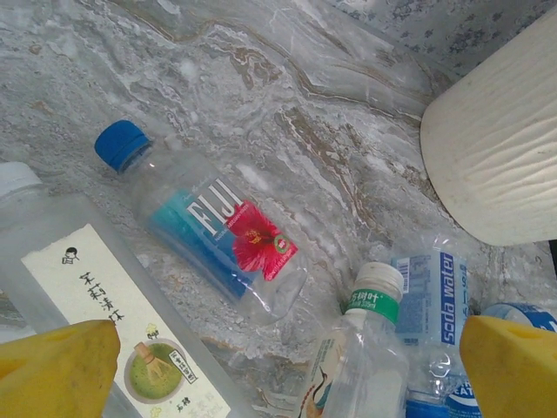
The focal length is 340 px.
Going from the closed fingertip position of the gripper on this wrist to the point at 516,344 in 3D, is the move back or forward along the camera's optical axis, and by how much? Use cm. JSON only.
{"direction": "back", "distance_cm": 2.2}

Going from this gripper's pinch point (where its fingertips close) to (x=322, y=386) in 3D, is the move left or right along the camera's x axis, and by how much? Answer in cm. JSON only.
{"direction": "right", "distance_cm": 2.5}

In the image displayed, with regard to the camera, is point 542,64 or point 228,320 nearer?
point 228,320

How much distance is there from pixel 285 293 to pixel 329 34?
1.065ft

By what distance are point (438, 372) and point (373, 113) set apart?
276 millimetres

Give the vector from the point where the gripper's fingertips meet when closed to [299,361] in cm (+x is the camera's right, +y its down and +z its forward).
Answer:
(1.2, 8.4, 17.3)

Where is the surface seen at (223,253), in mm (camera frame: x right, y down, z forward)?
(-37, 27, 210)

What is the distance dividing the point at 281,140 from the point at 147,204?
155mm

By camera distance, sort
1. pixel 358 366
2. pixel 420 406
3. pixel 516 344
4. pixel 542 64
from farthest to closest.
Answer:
pixel 542 64 > pixel 420 406 > pixel 358 366 > pixel 516 344

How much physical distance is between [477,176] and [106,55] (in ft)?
1.208

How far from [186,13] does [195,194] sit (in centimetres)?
20.7

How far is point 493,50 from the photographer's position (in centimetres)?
51.6

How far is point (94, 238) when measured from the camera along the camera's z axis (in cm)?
17.4

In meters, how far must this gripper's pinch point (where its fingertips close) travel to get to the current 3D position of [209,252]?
0.126

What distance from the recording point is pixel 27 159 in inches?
8.68

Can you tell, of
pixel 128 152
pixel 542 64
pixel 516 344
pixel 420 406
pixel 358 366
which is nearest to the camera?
pixel 516 344

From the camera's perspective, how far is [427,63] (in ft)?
1.624

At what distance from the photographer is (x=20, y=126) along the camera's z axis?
0.736ft

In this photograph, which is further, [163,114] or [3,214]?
[163,114]

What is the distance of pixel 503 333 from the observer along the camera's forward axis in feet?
0.251

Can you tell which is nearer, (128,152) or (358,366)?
(128,152)

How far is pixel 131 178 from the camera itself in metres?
0.218

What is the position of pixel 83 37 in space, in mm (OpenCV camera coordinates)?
(-156, -134, 263)

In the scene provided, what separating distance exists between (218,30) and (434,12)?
1.039ft

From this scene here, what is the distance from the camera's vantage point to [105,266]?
6.78 inches

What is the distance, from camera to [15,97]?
22.8 centimetres

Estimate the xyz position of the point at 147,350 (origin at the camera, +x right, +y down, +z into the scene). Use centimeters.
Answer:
(-6.7, 7.0, 16.9)
